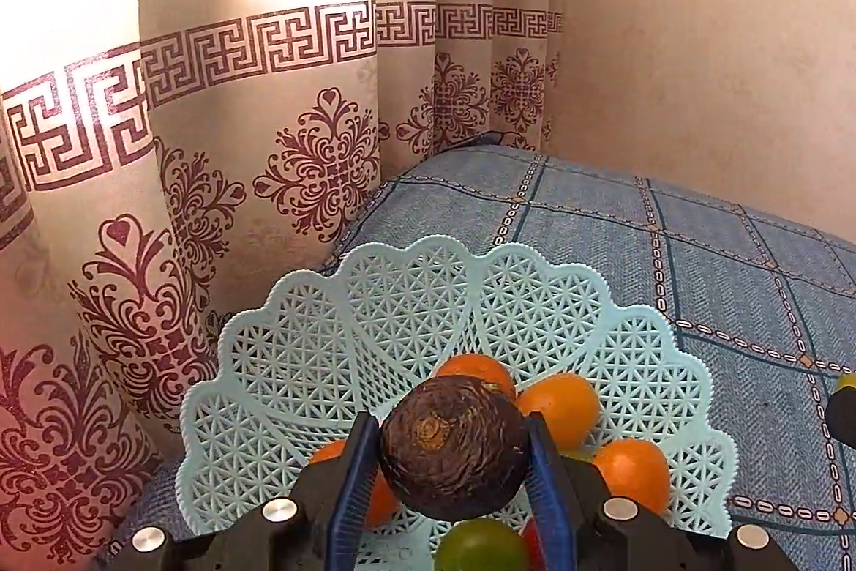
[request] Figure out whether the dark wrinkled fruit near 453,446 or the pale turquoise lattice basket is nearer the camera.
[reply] the dark wrinkled fruit
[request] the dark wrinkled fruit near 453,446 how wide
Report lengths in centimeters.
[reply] approximately 3.8 cm
